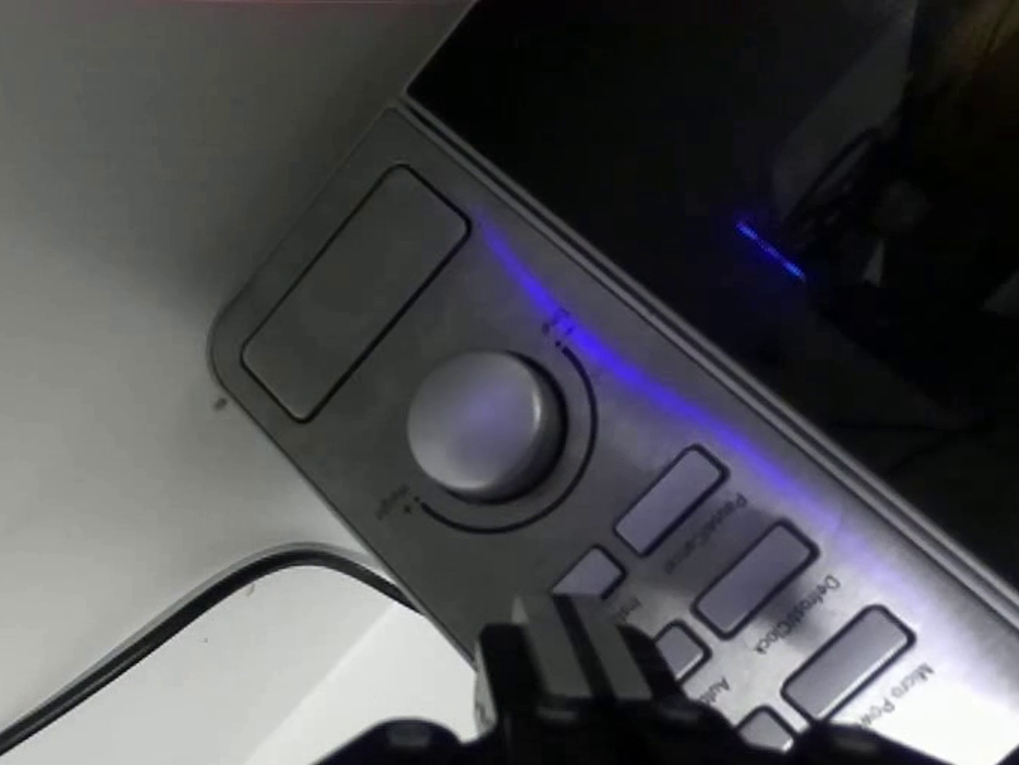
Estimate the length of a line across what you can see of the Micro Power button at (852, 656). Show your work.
Real size ≈ 2.3 cm
Edges: (796, 707), (896, 618)
Size in pixels = √((896 − 796)² + (707 − 618)²) = 134 px
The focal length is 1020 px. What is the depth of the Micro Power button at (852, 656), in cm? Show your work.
Distance = focal length × real size ÷ size in pixels = 1020 × 2.3 ÷ 134 = 17.5 cm
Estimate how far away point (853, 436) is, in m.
0.189
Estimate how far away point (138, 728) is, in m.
0.441
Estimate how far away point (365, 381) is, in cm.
23.2
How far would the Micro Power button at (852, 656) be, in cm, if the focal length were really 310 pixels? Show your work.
Distance = focal length × real size ÷ size in pixels = 310 × 2.3 ÷ 134 = 5.3 cm
